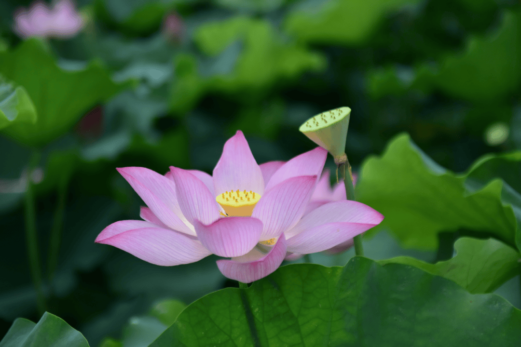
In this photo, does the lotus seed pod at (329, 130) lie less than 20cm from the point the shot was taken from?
no
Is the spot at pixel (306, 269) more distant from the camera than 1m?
no
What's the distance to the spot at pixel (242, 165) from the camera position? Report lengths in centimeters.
approx. 57.9cm
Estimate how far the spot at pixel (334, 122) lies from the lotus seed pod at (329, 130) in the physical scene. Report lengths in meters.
approx. 0.008m
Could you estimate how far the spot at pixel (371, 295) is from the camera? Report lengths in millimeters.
approx. 528mm
